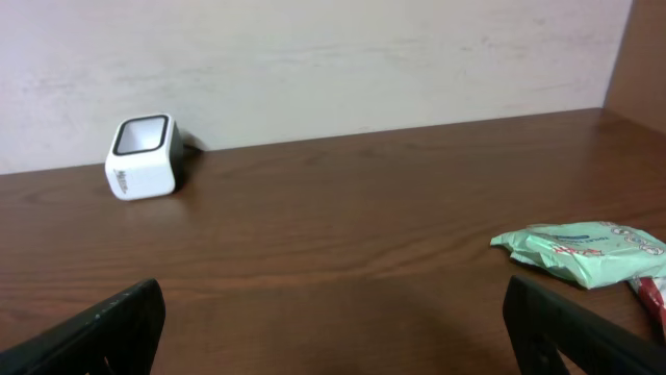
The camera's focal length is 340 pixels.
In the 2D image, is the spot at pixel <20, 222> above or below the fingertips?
above
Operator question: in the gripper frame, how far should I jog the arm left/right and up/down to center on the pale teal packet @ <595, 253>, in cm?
right: 22.1 cm, then down: 9.6 cm
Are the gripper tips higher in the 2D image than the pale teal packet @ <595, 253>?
no
